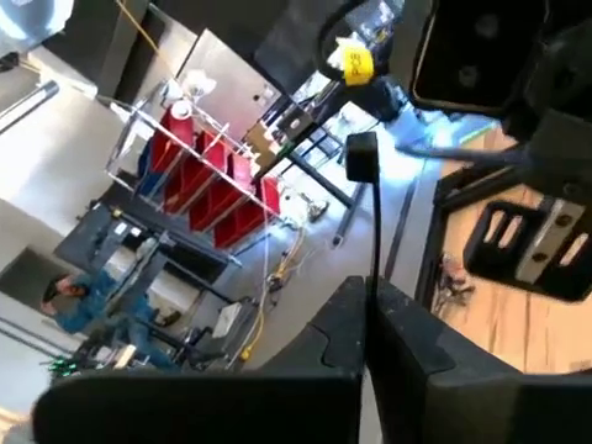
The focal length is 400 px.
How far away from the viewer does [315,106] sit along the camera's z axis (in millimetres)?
2487

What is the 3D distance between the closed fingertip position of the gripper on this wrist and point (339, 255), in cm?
311.5

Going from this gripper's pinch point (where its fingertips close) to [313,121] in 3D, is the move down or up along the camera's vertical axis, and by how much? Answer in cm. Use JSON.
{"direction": "up", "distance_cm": 63.3}

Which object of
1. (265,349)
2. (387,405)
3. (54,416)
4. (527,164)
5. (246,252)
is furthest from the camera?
(246,252)

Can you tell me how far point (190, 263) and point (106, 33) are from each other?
234.4 centimetres

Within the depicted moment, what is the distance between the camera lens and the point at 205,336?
4.095 metres

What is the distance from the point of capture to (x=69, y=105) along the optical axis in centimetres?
444.7

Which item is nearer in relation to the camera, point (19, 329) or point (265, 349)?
point (265, 349)

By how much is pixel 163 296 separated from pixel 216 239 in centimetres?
85.9

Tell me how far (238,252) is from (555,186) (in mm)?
4900

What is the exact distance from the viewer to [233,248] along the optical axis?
4901 mm

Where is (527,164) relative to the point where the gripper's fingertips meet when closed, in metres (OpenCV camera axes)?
(0.065, -0.041, 0.031)

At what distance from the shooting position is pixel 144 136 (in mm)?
4294

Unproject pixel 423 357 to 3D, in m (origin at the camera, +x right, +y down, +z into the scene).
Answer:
(0.020, 0.021, 0.061)

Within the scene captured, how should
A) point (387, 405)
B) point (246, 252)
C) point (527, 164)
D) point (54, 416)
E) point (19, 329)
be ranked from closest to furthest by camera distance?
point (54, 416) < point (387, 405) < point (527, 164) < point (19, 329) < point (246, 252)

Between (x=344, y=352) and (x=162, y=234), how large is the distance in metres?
3.961

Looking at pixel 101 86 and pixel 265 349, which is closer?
pixel 265 349

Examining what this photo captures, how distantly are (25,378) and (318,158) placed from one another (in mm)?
3601

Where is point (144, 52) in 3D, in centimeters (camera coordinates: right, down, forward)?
(-145.8, -164.7, 400.4)

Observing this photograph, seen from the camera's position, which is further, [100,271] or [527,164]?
[100,271]

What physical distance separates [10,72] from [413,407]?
5.182 m

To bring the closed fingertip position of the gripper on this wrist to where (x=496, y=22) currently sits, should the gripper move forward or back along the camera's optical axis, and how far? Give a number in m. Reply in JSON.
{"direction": "forward", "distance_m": 0.035}

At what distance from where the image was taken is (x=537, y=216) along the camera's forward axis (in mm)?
165

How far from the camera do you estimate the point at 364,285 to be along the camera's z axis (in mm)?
96

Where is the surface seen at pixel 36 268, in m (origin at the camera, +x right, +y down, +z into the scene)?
(-2.701, 0.484, 4.375)

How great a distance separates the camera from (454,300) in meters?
0.523

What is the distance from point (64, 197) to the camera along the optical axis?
4362 millimetres
